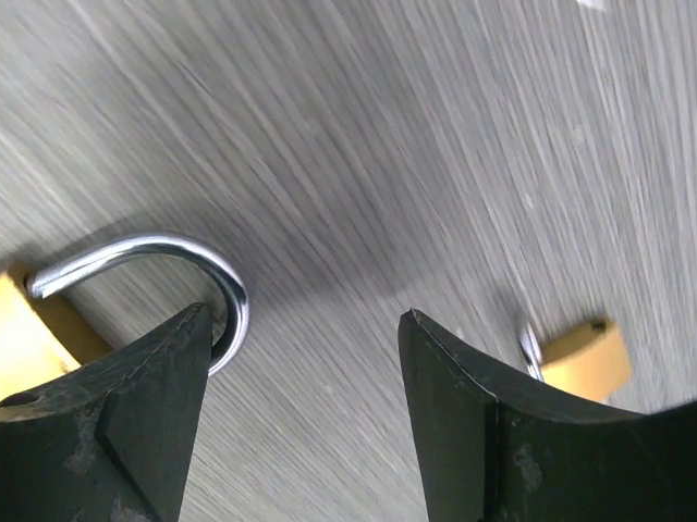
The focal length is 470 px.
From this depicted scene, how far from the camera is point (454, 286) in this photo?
169 millimetres

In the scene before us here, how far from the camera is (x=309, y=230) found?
144mm

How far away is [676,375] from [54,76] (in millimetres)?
268

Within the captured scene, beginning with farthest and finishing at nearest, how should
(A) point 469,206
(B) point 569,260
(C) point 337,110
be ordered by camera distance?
(B) point 569,260 → (A) point 469,206 → (C) point 337,110

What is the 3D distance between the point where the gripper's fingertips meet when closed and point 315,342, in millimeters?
19

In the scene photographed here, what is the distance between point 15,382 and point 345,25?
0.13m

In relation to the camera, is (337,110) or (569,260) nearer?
(337,110)

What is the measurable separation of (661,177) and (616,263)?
0.110 ft

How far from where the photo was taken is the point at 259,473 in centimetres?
18.9

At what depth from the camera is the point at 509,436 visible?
6.8cm

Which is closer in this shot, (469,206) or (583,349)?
(469,206)

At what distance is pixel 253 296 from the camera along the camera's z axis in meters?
0.15

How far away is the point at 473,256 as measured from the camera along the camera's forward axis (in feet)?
0.54

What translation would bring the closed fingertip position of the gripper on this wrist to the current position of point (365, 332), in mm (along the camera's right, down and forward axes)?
(20, 8, 19)

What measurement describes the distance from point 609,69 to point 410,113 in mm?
63

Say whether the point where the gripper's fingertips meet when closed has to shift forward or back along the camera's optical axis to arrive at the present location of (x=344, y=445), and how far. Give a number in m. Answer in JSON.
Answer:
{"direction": "forward", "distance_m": 0.044}

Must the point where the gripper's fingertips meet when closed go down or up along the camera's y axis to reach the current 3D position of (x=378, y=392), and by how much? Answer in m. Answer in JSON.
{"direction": "down", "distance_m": 0.033}

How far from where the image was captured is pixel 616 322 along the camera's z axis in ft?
0.65

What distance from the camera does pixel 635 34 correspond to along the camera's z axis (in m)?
0.14

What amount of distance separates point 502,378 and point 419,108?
0.08m

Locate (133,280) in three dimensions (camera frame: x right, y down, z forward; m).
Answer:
(-0.065, 0.006, 0.137)

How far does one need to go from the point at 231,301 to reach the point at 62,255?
0.05 metres

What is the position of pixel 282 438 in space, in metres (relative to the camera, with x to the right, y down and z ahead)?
(-0.026, 0.070, 0.183)

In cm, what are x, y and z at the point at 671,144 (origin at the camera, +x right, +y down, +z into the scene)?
(10.7, -3.9, 16.4)

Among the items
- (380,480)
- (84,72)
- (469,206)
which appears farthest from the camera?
(380,480)

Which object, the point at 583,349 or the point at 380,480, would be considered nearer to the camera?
the point at 583,349

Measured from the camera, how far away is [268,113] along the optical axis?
0.411 feet
